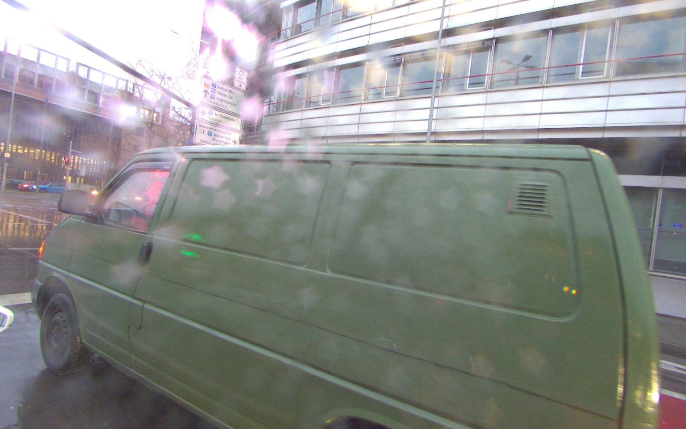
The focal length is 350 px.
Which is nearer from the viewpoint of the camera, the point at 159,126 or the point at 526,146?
the point at 526,146

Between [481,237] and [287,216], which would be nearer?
[481,237]

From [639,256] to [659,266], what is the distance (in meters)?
0.06

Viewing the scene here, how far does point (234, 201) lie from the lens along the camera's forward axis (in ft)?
6.65

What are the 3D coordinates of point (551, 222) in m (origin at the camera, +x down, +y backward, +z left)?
(-0.01, -1.29, -0.76)

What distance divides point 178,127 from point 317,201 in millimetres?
15820

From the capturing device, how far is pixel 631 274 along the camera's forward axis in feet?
3.44

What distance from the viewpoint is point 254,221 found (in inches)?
73.0

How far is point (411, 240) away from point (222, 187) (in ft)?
4.18

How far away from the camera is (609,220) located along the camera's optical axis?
1136mm

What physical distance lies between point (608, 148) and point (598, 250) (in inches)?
13.8

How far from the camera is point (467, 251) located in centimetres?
138

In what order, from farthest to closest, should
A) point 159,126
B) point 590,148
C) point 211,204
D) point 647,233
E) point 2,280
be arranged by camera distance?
point 2,280 → point 159,126 → point 211,204 → point 590,148 → point 647,233

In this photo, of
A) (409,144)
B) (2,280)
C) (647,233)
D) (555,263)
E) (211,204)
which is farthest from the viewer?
(2,280)

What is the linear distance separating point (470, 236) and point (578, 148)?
1.78 ft

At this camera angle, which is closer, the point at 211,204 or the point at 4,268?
the point at 211,204

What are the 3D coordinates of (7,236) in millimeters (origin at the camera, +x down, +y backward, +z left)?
(1053, -32486, 31065)

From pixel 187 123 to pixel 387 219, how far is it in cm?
1609

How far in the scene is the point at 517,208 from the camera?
124 centimetres

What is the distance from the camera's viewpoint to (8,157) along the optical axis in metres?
32.3

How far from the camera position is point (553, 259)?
1.14 metres

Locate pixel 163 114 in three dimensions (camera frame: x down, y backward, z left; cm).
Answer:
(-447, -1494, 766)

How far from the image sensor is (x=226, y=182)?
2.08m
